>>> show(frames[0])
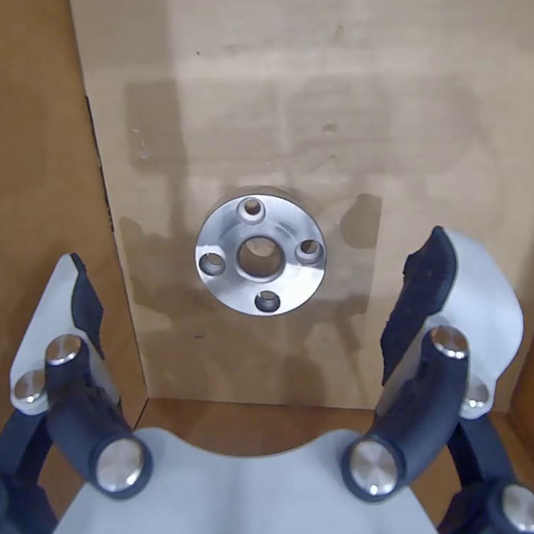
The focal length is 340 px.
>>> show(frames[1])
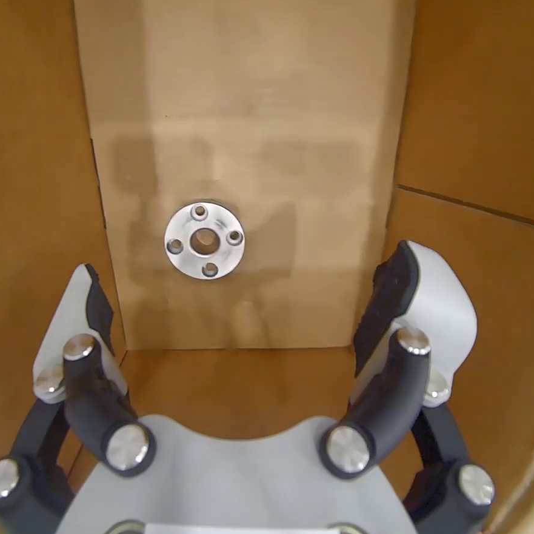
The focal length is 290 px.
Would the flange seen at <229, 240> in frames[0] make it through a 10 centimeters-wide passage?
yes

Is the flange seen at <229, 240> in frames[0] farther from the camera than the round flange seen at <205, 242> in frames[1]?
no

